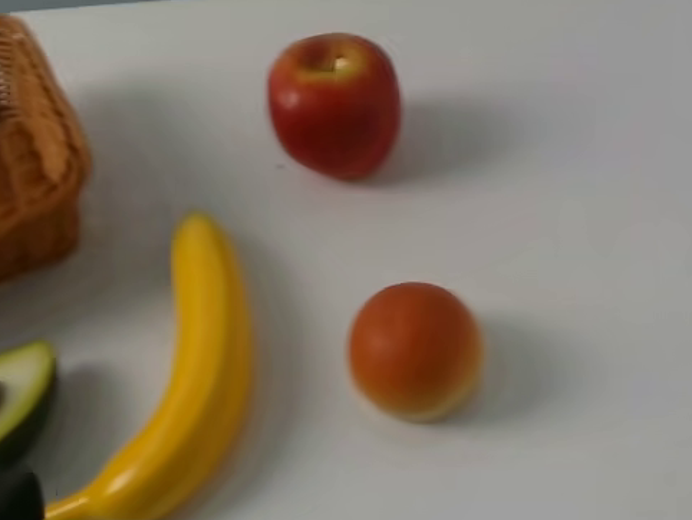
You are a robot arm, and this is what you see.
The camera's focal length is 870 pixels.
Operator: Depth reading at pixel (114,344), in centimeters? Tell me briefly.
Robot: 48.4 centimetres from the camera.
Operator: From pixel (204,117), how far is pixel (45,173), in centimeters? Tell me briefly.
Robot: That's roughly 10.8 centimetres.
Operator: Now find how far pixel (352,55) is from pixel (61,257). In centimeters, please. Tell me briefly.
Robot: About 20.9 centimetres apart.
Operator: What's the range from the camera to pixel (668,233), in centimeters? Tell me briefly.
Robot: 48.0 centimetres or so.
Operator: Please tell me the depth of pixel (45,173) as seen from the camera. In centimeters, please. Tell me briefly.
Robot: 54.3 centimetres or so.
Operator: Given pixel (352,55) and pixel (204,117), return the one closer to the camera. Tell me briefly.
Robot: Pixel (352,55) is nearer.
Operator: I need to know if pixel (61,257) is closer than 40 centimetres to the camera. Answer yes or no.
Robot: no
